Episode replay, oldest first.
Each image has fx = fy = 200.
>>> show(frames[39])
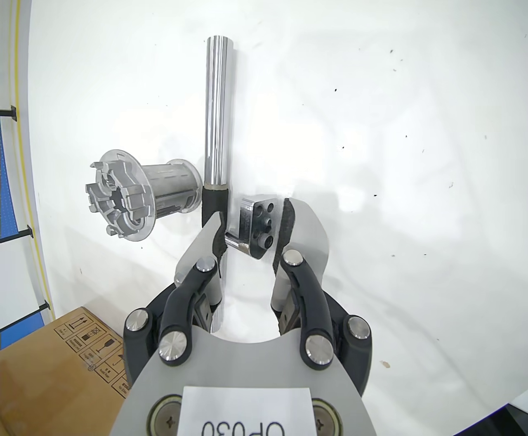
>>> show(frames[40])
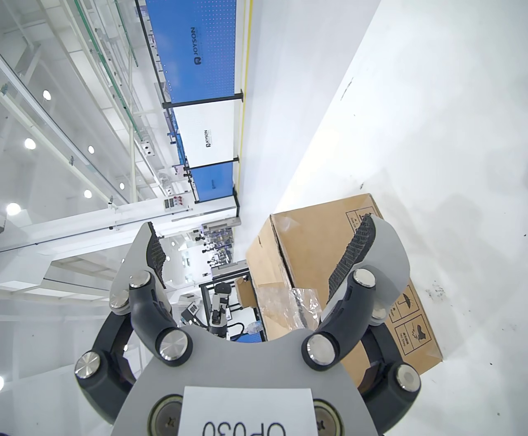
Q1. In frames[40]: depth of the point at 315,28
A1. 1.14 m

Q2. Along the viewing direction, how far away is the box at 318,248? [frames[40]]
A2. 0.26 m

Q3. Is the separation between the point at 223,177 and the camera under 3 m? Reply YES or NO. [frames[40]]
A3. NO

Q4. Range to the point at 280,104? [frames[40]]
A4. 1.85 m

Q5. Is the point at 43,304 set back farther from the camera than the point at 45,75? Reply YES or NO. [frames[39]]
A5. YES

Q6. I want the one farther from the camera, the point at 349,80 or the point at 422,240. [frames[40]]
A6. the point at 349,80

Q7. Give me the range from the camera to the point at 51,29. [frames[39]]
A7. 1.23 m

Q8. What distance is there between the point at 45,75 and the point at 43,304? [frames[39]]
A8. 3.32 m

